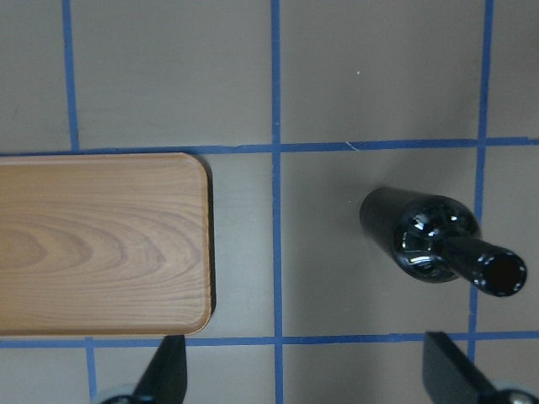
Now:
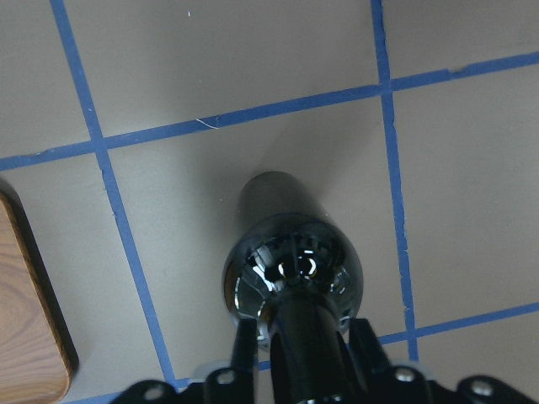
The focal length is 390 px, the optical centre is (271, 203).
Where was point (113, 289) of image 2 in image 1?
[256, 253]
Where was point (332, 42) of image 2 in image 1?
[449, 106]
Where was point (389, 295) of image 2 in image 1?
[460, 300]
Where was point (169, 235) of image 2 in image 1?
[307, 220]
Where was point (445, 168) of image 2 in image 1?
[517, 208]
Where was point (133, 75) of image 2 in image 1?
[311, 106]
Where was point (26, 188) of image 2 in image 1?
[218, 168]
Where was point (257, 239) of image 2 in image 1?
[418, 207]
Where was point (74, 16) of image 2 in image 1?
[283, 63]
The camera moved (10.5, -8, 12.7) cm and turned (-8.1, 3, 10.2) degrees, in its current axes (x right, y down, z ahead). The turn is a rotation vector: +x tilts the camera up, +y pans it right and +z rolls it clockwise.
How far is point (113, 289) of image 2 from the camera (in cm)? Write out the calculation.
Same point in image 1: (256, 253)
Lens distortion: small
Corrected for the turn = (256, 253) rotated by (8.1, -3, -10.2) degrees = (240, 202)
Parallax in x = 240 - 113 = 127 px
Pixels from centre = 240 - 271 = -31 px
Depth = (focal length × move right - pixels from centre × move ahead) / parallax = (390 × 10.5 - (-31) × 12.7) / 127 = (4095 - (-393.7)) / 127 = 4488.7 / 127 = 35.3 cm
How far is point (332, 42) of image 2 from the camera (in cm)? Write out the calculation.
Same point in image 1: (449, 106)
Lens distortion: small
Corrected for the turn = (449, 106) rotated by (8.1, -3, -10.2) degrees = (408, 18)
Parallax in x = 408 - 332 = 76 px
Pixels from centre = 408 - 271 = 137 px
Depth = (focal length × move right - pixels from centre × move ahead) / parallax = (390 × 10.5 - 137 × 12.7) / 76 = (4095 - 1739.9) / 76 = 2355.1 / 76 = 31.0 cm
